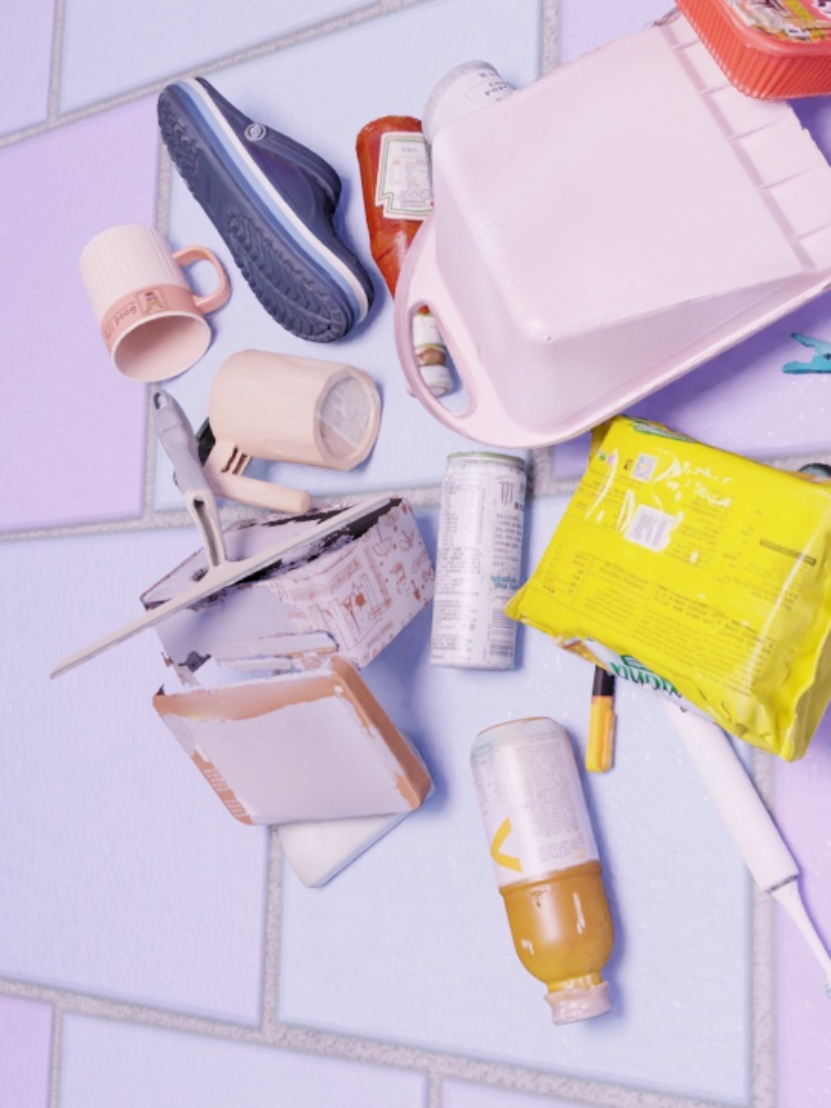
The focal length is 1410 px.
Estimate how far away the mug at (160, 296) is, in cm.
117.8
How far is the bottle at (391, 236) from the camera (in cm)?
103.4
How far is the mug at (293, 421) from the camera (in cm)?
105.8
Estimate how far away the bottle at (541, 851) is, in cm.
90.2
